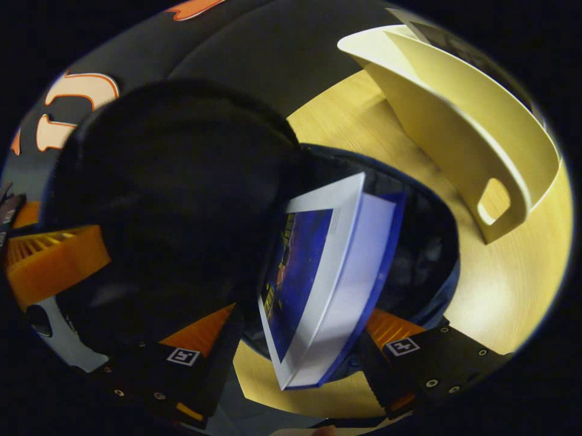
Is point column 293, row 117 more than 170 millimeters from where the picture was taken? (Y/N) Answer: Y.
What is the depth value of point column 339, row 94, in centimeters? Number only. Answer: 34.0
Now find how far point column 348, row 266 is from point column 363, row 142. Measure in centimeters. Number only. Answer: 28.9
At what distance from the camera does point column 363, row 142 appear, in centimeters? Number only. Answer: 28.7
